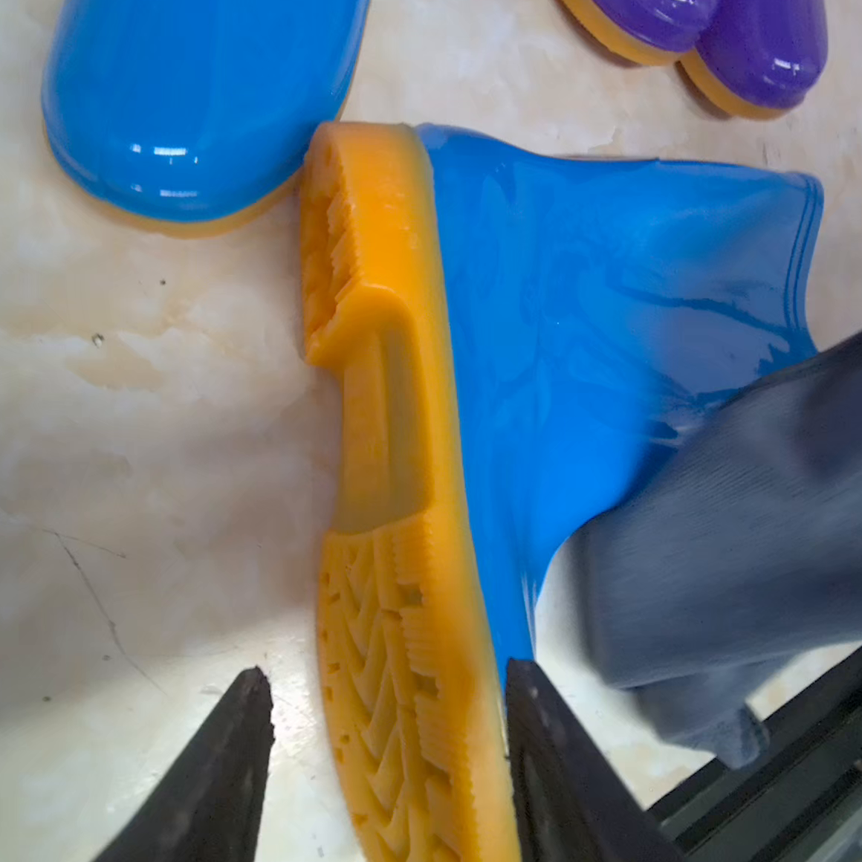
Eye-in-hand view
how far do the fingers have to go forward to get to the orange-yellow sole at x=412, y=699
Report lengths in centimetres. 1.5 cm
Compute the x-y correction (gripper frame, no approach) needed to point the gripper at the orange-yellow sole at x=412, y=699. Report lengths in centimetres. 0.7 cm to the right and 2.1 cm down
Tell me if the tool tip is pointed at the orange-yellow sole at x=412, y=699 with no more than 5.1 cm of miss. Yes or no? Yes
